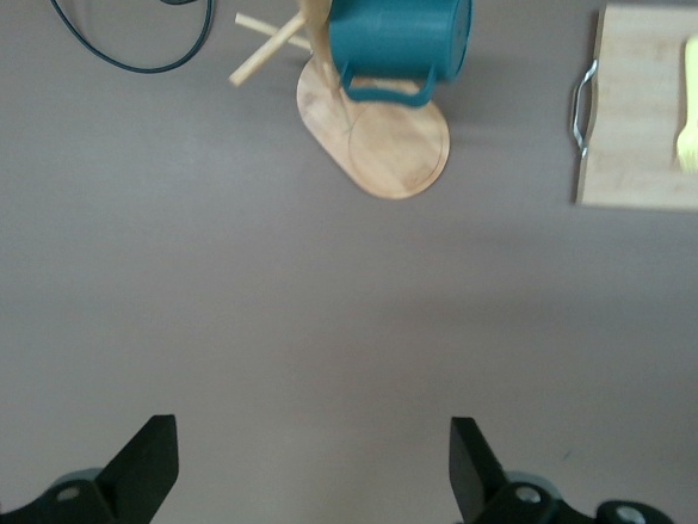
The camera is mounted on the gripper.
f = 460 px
Relative to the camera, the rack located at (393, 146) sits at a depth of 23.5 inches.
The spot at pixel (652, 190) is at a depth of 23.5 inches.
The estimated depth of the spot at pixel (537, 102) from the camera is 23.5 inches.
The camera depth at the spot at pixel (377, 414) is 25.9 inches.
From the lens, the spot at pixel (309, 289) is about 24.9 inches away.
The camera is separated from the spot at pixel (117, 165) by 24.1 inches.
